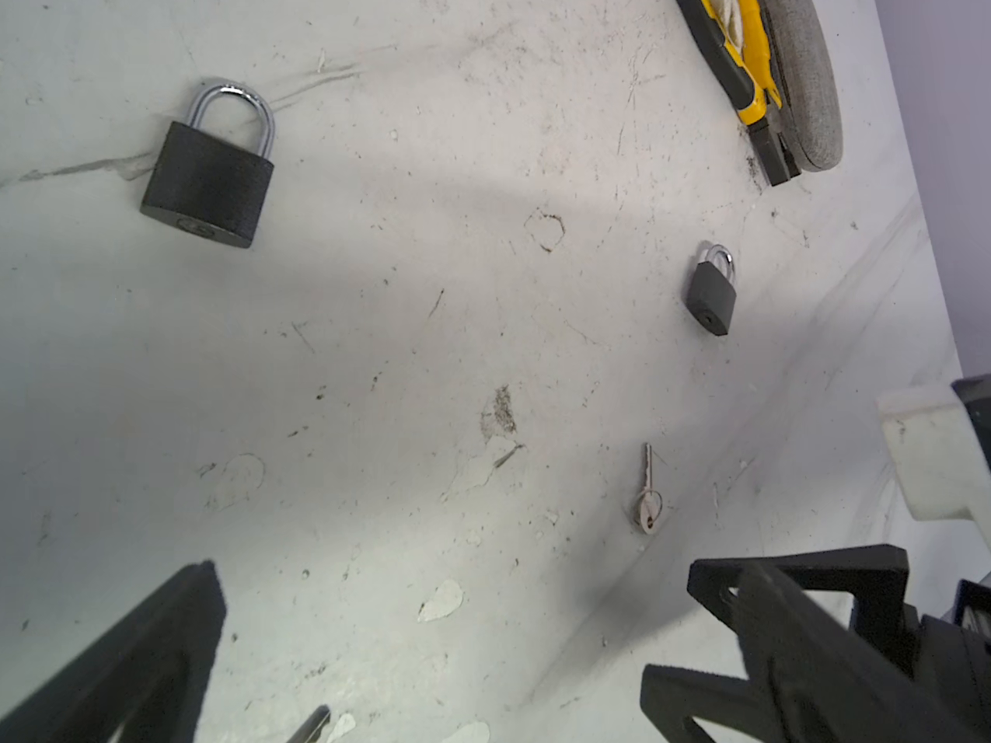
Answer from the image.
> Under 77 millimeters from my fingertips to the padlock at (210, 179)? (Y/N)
N
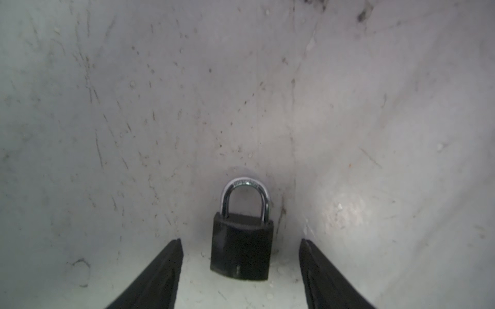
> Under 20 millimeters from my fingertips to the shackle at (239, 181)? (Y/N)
N
